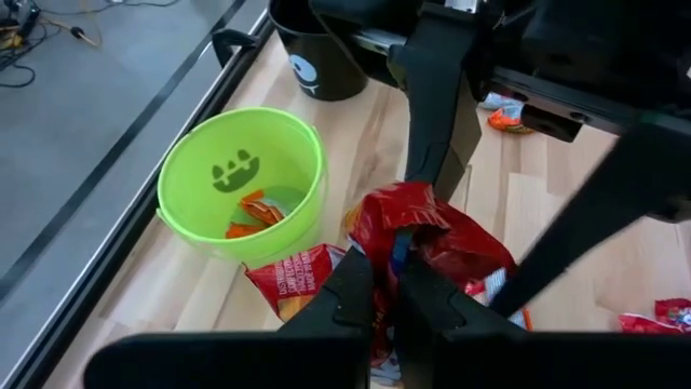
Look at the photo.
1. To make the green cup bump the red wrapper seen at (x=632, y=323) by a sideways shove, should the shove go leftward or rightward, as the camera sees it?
Rightward
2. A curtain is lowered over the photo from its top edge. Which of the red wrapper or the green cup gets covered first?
The green cup
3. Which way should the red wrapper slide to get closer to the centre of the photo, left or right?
Left
